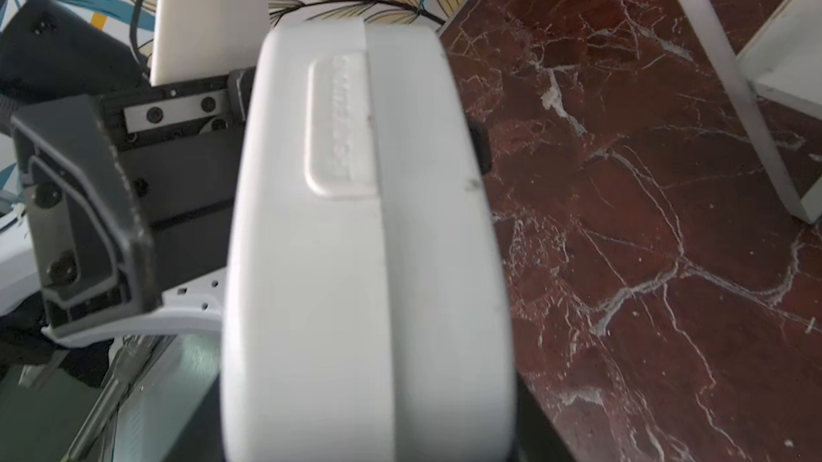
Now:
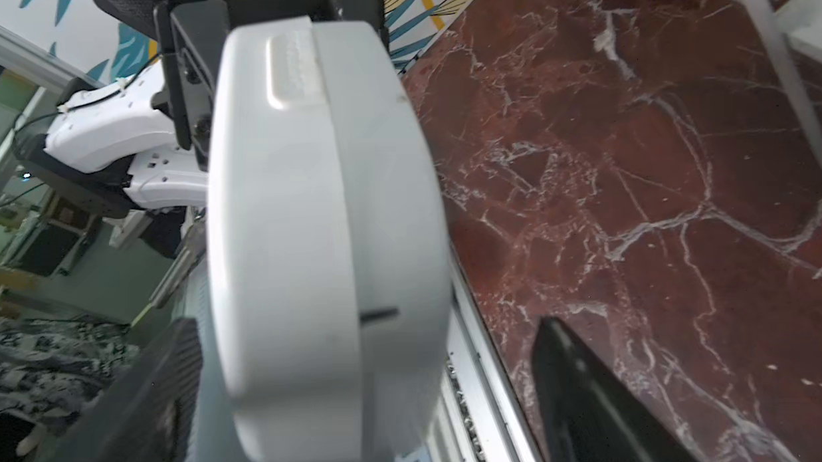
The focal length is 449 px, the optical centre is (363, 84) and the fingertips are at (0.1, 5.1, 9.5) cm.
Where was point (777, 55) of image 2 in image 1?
[739, 101]
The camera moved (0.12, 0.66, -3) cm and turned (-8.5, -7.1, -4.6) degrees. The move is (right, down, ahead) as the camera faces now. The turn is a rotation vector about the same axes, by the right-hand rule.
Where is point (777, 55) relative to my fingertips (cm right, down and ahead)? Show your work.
Same point in image 1: (739, 101)
Lens distortion: small
Corrected for the turn = (739, 101) rotated by (8.5, 7.1, 4.6) degrees = (845, 69)
Parallax in x = 845 − 777 = 68 px
Pixels from centre = 845 − 363 = 482 px
Depth = (focal length × move right − pixels from centre × move ahead) / parallax = (449 × 0.12 − 482 × (-3)) / 68 = (53.88 − (-1446)) / 68 = 1499.88 / 68 = 22.1 cm
Right of the camera = (x − centre x) × depth / focal length = (777 − 363) × 22.1 / 449 = 20.4 cm
Down from the camera = (y − centre y) × depth / focal length = (55 − 84) × 22.1 / 449 = -1.4 cm
Offset = (right, down, depth) − fingertips = (20.4, -1.4, 22.1) − (0.1, 5.1, 9.5) = (20.3, -6.5, 12.6) cm
If I closed now, would that point be between the fingertips? no
